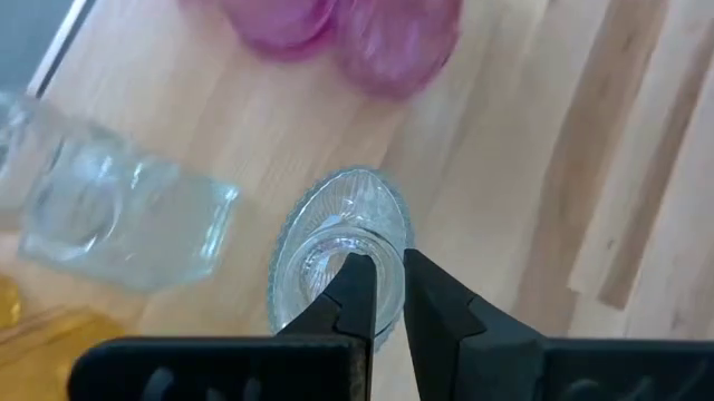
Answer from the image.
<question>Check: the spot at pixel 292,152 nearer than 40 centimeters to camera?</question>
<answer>yep</answer>
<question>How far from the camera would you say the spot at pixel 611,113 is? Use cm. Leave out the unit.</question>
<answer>26.7</answer>
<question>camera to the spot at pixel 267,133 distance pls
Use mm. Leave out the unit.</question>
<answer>212</answer>
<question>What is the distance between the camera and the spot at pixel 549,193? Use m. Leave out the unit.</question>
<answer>0.260</answer>
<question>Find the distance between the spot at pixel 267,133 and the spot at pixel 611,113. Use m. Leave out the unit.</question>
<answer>0.250</answer>
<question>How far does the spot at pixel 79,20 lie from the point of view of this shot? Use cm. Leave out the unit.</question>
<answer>22.0</answer>
